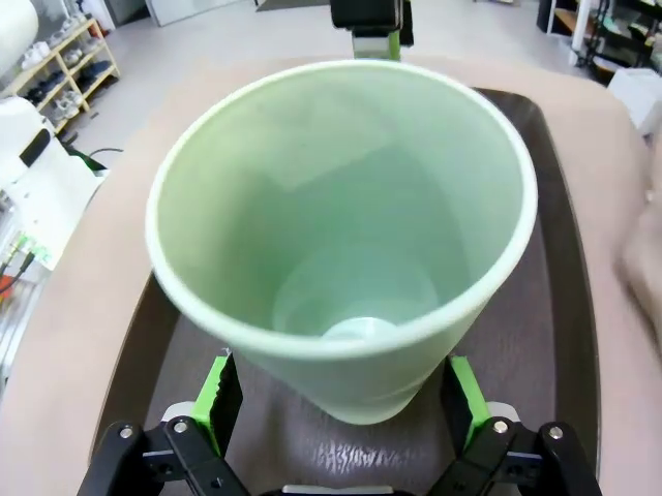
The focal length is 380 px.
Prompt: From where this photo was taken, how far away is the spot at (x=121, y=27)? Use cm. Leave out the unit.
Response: 344.4

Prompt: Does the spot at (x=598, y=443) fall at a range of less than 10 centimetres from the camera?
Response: No.

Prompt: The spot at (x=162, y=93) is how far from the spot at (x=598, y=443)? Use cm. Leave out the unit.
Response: 266.1

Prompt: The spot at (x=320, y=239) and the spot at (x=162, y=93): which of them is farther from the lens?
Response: spot at (x=162, y=93)

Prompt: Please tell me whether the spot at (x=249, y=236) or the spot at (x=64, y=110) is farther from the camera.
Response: spot at (x=64, y=110)

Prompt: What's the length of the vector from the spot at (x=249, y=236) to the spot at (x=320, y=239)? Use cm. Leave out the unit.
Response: 3.3

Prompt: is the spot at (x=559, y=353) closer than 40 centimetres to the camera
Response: Yes.

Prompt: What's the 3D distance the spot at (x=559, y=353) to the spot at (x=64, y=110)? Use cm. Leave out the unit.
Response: 299.5

